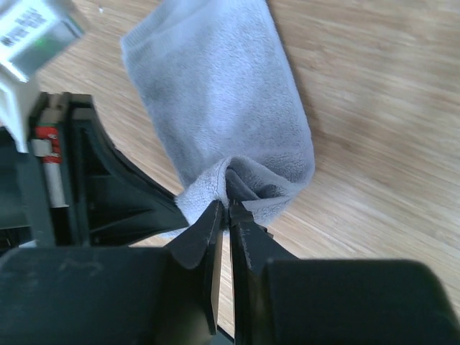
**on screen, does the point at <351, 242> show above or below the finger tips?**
Below

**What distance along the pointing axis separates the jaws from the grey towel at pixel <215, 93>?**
~0.108 m

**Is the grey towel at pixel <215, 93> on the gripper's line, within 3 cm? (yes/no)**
Yes

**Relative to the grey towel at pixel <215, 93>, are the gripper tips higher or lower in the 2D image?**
Lower

